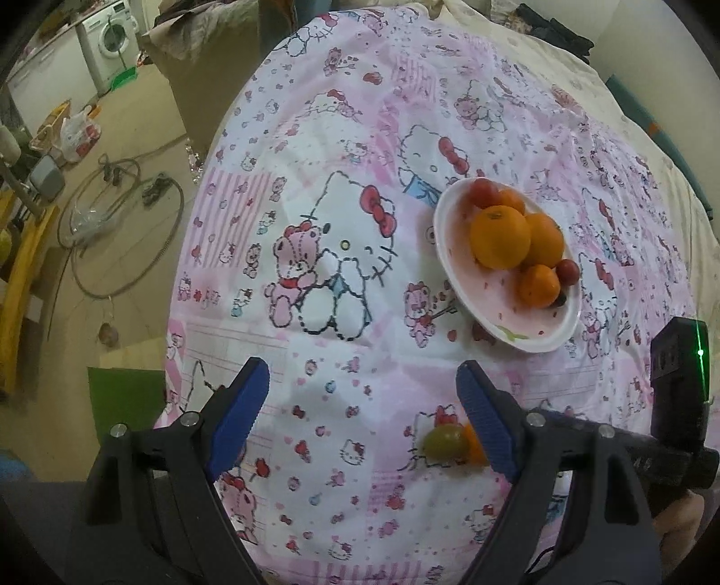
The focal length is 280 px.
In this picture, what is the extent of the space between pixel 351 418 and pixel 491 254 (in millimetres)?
180

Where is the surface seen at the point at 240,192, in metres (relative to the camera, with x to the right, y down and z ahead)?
(-0.121, -0.095, 0.246)

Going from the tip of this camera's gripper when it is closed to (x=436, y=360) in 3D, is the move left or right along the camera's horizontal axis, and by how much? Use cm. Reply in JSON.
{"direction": "right", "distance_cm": 6.0}

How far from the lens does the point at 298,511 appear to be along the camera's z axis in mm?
139

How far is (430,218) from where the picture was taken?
0.839 feet

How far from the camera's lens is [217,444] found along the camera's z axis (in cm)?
6.1

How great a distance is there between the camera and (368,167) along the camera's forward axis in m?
0.240

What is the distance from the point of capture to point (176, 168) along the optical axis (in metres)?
0.799

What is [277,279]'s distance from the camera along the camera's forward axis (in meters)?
0.200

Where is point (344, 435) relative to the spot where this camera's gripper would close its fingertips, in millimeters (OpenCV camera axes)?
(-11, 64, 38)

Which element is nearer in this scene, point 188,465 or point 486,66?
point 188,465

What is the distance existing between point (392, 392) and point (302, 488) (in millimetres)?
95

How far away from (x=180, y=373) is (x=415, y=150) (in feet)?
1.100

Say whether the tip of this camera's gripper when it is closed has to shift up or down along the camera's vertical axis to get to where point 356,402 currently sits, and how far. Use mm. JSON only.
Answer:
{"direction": "down", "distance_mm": 43}

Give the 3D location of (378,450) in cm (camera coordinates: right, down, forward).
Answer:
(1.2, 11.3, 17.1)

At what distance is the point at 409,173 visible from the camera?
10.53 inches

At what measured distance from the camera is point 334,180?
22.5cm

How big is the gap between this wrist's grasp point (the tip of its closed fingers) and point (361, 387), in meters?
0.065

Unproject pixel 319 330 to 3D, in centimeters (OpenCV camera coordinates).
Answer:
(-2.9, 2.9, 19.0)

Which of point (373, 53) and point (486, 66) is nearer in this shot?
point (373, 53)

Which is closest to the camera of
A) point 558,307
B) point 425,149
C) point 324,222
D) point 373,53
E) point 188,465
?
point 188,465

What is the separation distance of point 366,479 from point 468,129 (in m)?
0.429

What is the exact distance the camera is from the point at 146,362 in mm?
465

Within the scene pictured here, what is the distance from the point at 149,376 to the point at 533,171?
2.455 ft

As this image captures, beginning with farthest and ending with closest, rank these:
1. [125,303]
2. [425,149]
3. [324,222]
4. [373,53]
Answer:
[125,303]
[373,53]
[425,149]
[324,222]

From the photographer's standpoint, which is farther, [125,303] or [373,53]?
[125,303]
